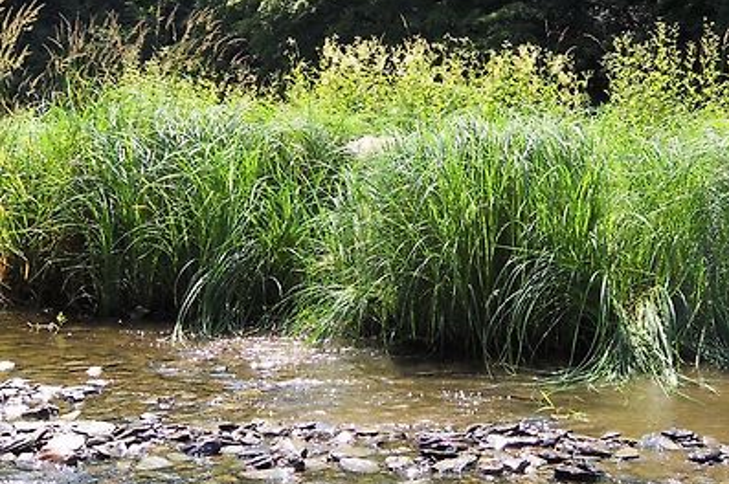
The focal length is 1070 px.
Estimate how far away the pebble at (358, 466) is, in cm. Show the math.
Endpoints: (338, 464), (378, 467)
Physical size ≈ 13.1 cm
Size in pixels = √((378 - 338)² + (467 - 464)²) = 40 px
Depth = focal length × physical size / size in pixels = 1070 × 13.1 / 40 = 350.4 cm
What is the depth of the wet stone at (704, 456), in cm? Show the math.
Endpoints: (688, 460), (723, 454)
Physical size ≈ 11.9 cm
Size in pixels = √((723 - 688)² + (460 - 454)²) = 36 px
Depth = focal length × physical size / size in pixels = 1070 × 11.9 / 36 = 353.7 cm
